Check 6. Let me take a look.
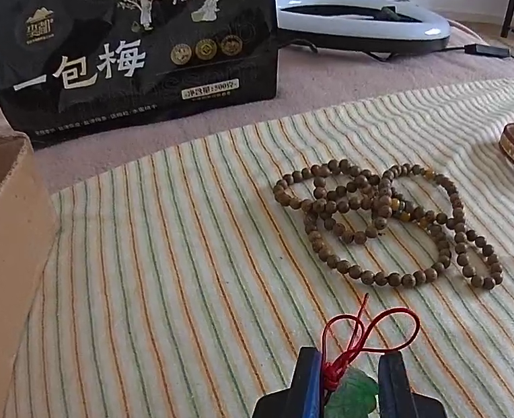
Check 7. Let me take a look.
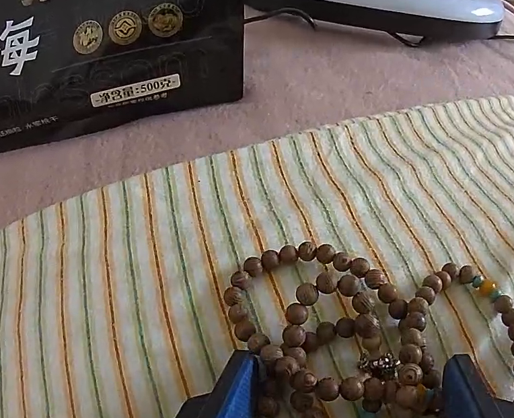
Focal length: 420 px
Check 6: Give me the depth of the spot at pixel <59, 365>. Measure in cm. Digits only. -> 16.7
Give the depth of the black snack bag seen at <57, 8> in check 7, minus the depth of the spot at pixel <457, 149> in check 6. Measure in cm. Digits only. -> -9.7
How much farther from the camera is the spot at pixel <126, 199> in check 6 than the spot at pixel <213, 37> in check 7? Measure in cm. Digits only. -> 5.9
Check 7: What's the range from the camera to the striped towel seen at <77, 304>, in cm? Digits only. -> 13.5
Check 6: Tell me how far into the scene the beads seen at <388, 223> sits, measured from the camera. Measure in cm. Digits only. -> 22.4
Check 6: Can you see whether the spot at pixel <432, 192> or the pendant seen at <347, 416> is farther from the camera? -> spot at pixel <432, 192>
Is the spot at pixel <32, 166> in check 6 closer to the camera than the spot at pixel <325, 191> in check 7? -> No.
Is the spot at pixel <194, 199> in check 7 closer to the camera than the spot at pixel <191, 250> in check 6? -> Yes.
